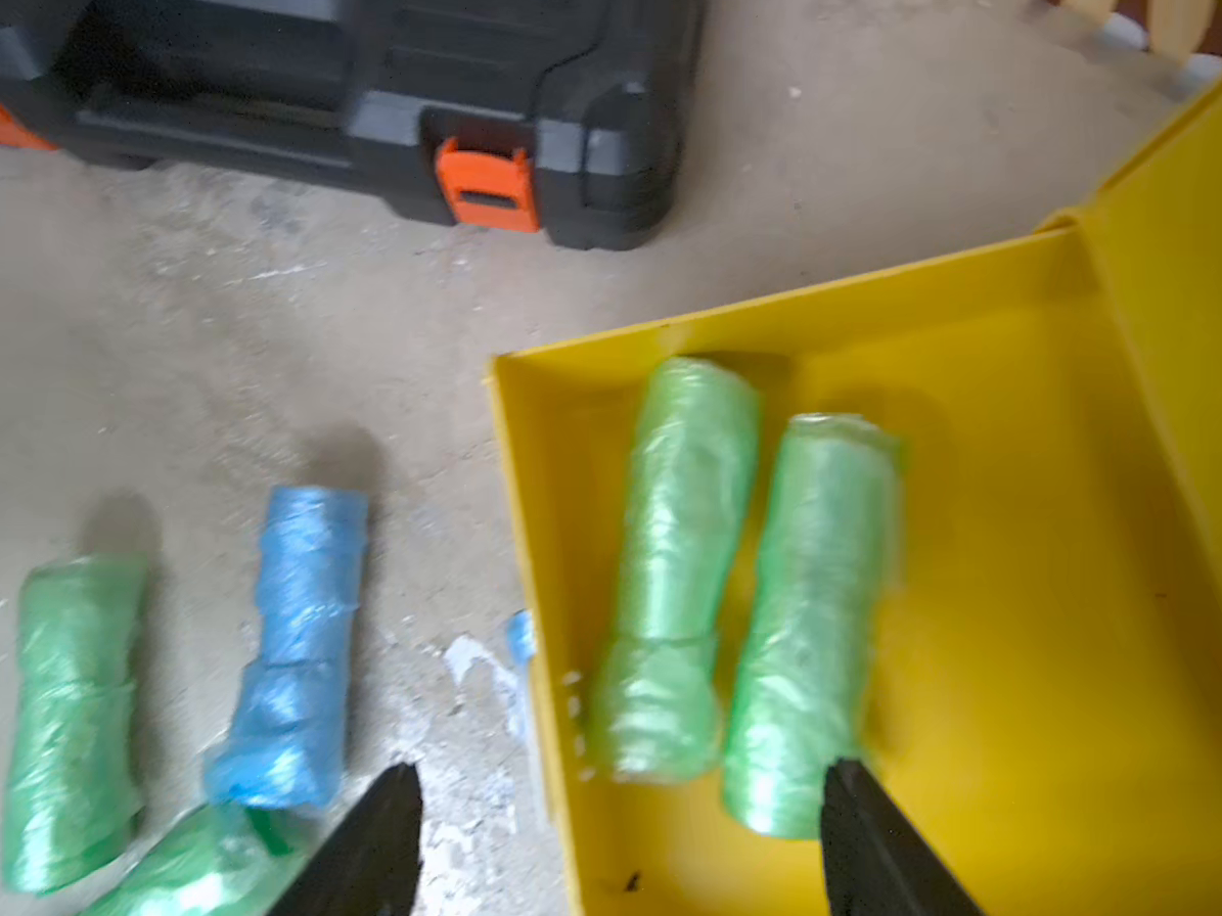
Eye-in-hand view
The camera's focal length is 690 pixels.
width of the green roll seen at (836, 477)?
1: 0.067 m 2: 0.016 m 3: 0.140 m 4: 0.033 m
4: 0.033 m

